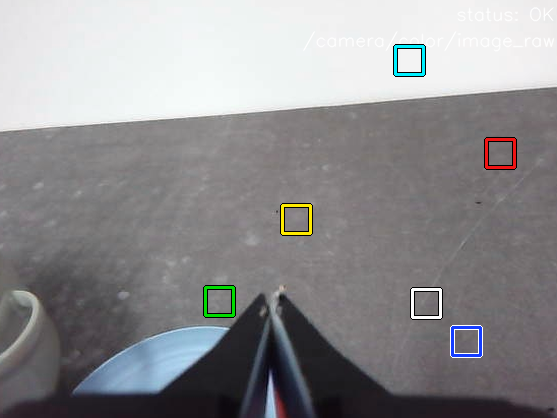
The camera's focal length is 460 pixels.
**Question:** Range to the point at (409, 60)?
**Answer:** 717 mm

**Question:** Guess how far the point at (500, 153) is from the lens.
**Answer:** 580 mm

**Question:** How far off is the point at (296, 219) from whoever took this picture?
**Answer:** 528 mm

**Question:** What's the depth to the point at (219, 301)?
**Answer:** 440 mm

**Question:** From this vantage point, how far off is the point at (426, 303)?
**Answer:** 406 mm

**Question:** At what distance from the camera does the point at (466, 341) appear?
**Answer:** 369 mm

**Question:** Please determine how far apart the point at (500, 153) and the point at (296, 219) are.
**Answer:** 274 mm

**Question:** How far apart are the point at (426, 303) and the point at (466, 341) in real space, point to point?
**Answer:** 47 mm

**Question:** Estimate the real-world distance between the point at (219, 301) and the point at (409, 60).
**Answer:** 496 mm

